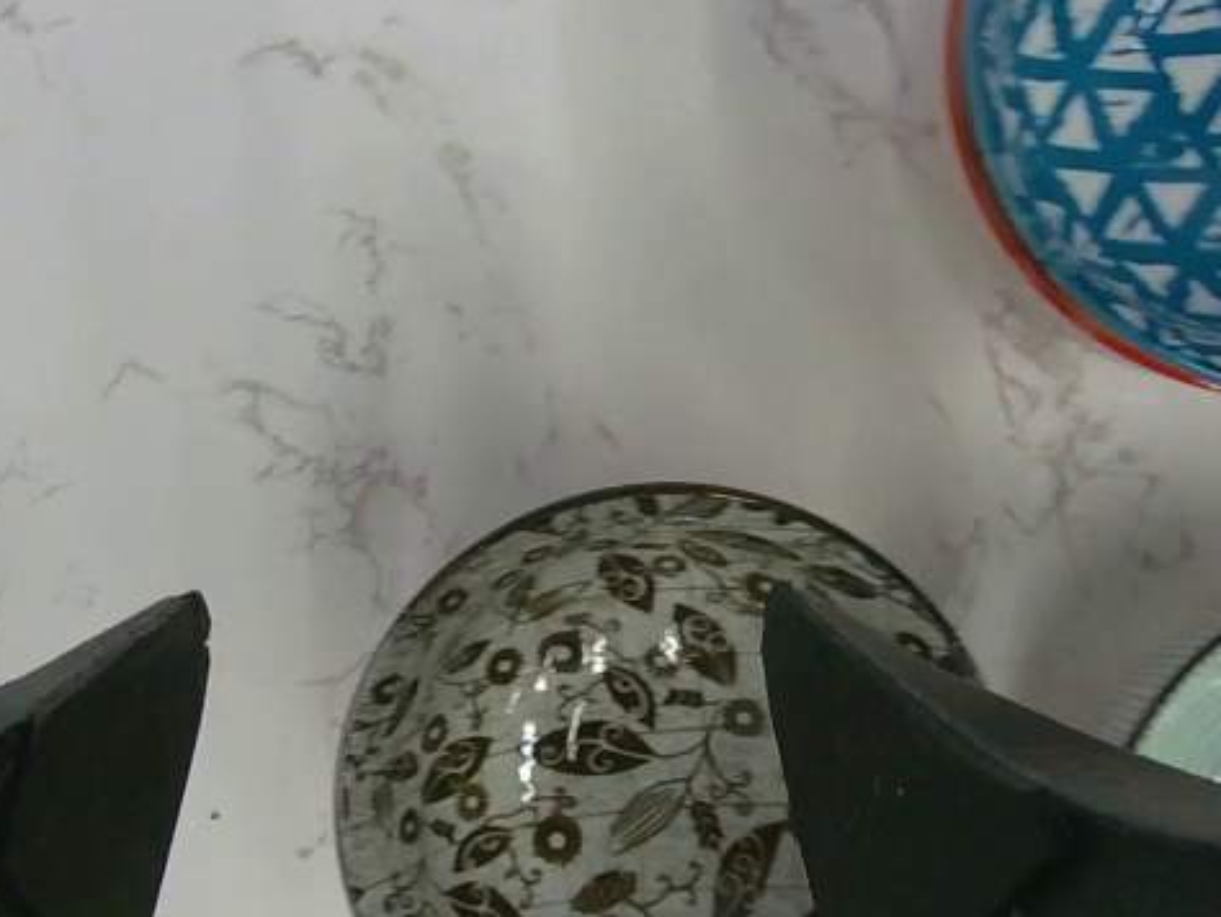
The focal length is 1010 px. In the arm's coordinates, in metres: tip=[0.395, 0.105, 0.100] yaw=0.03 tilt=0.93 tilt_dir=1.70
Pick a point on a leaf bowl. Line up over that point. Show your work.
Leaf bowl: at (634, 771)
Spot straight below the gripper: (524, 594)
Offset right in the image ~ 0.022 m
Offset up in the image ~ -0.041 m
Image right, in the arm's axes = (cos(yaw), sin(yaw)) = (cos(0.03), sin(0.03)) = (1.000, 0.030)
Image up, in the arm's axes = (-sin(yaw), cos(yaw)) = (-0.030, 1.000)
Move = offset right * image right + offset up * image up = 0.022 * (1.000, 0.030) + (-0.041) * (-0.030, 1.000) = (0.023, -0.040) m
New position = tip + move = (0.395, 0.105) + (0.023, -0.040) = (0.418, 0.065) m
Length of the move = sqrt(0.023**2 + (-0.040)**2) = 0.046 m
Lined up already (within 0.02 m)? 0.046 >= 0.02, so no
